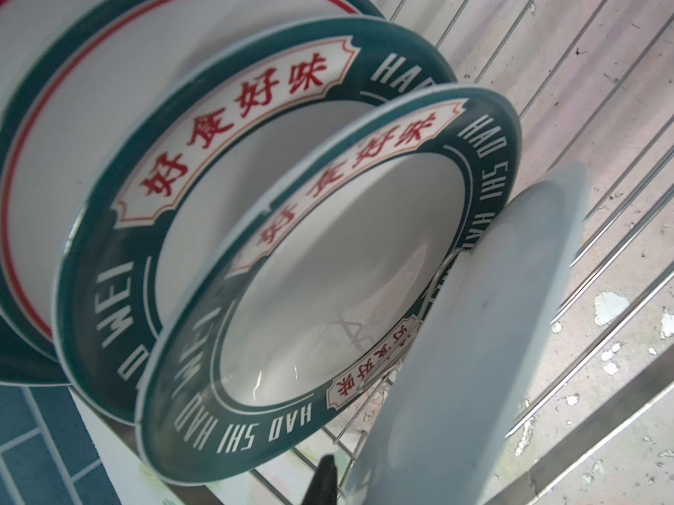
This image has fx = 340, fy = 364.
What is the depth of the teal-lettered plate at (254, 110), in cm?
8.9
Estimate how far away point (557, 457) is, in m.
0.23
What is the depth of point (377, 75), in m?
0.10
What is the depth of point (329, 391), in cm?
18.2
